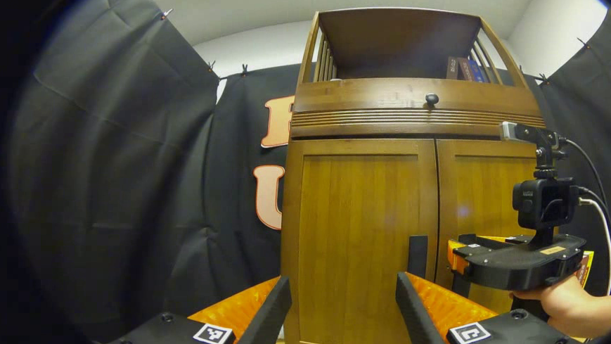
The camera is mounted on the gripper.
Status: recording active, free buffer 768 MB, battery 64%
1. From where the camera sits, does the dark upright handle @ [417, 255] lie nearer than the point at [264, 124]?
Yep
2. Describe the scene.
A tall wooden cabinet stands in front of dark sheeting hung on the walls, with large orange letters on the sheeting. A gripper's jaws with orange panels and square markers show at the bottom. On the right, a hand holds another gripper with a small camera mounted on it.
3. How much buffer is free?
768 MB
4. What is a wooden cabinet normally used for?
Storing things behind doors
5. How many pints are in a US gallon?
8 pints
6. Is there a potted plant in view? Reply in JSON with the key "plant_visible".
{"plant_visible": false}
